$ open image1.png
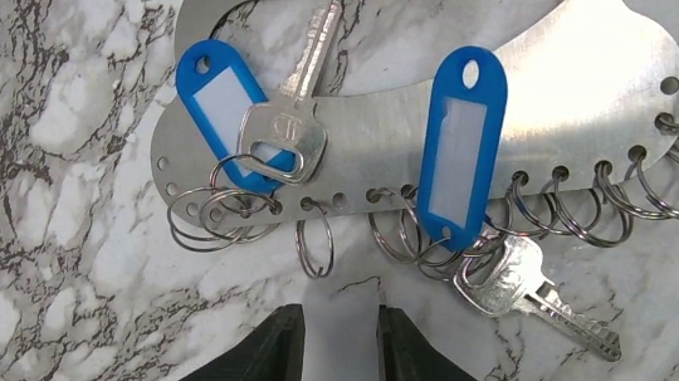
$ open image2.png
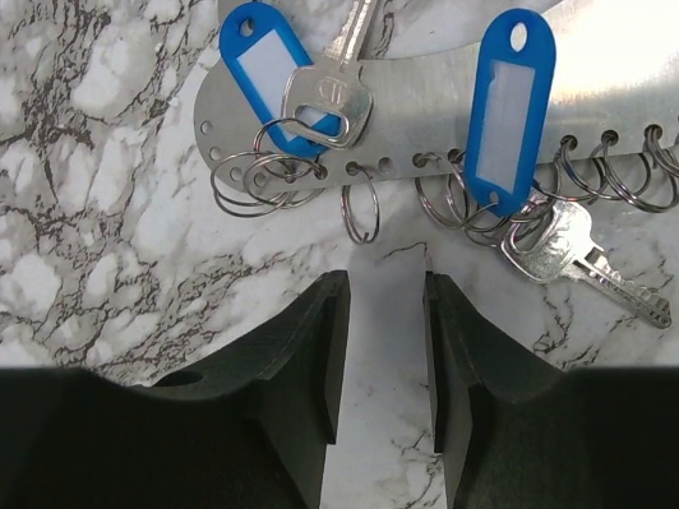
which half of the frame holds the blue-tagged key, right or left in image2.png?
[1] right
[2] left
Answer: 1
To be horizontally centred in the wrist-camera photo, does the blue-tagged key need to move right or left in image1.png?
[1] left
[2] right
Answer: 1
